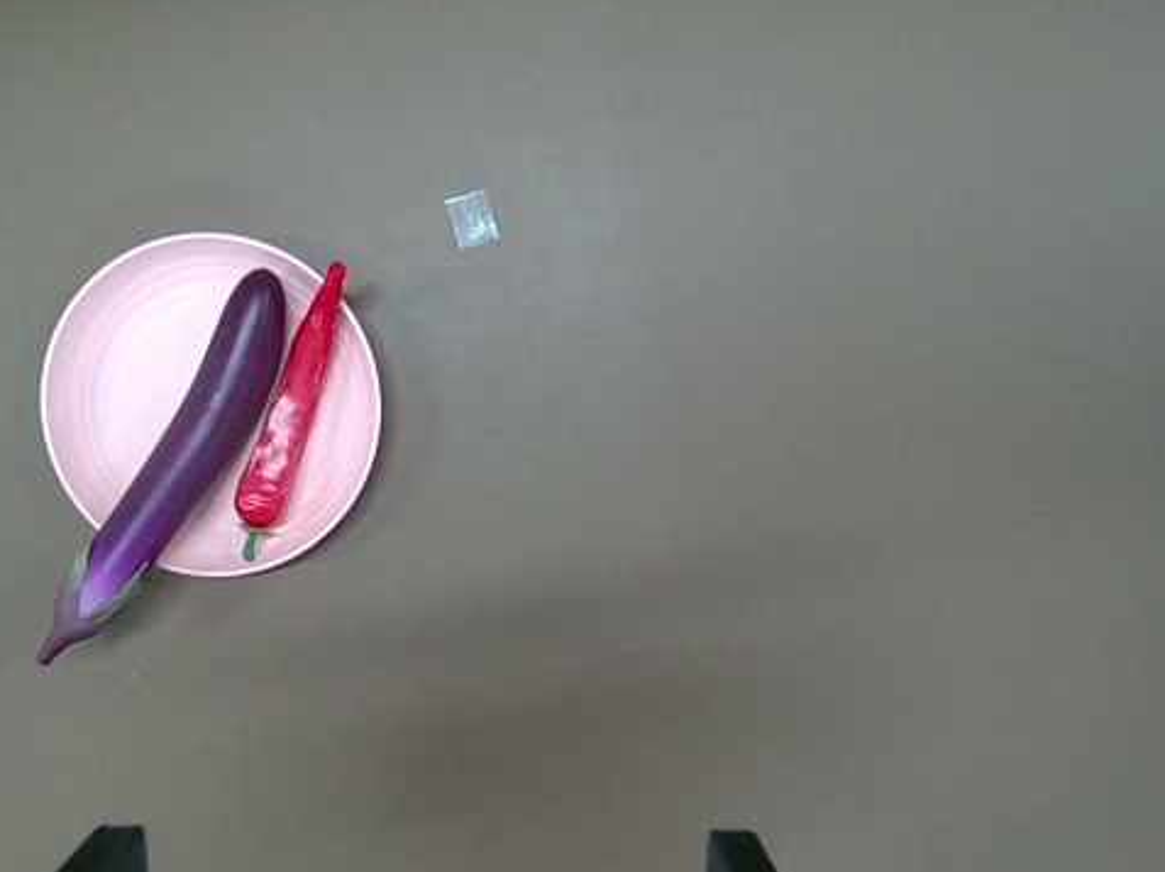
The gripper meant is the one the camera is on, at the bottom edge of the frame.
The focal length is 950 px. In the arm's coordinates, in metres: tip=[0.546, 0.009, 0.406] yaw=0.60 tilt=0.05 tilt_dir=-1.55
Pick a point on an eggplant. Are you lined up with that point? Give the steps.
Eggplant: pixel (181, 457)
Where the gripper would land: (494, 505)
Error right in the picture ≈ -0.172 m
Error up in the picture ≈ 0.036 m
Picture right, in the arm's axes = (cos(yaw), sin(yaw)) = (cos(0.60), sin(0.60)) = (0.825, 0.565)
Picture up, in the arm's axes = (-sin(yaw), cos(yaw)) = (-0.565, 0.825)
Move = error right × picture right + error up × picture up = -0.172 × (0.825, 0.565) + 0.036 × (-0.565, 0.825) = (-0.162, -0.067) m
New position = tip + move = (0.546, 0.009) + (-0.162, -0.067) = (0.384, -0.058) m
Distance to move = √((-0.162)² + (-0.067)²) = 0.175 m
Lined up (within 0.02 m)? 0.175 ≥ 0.02, so no
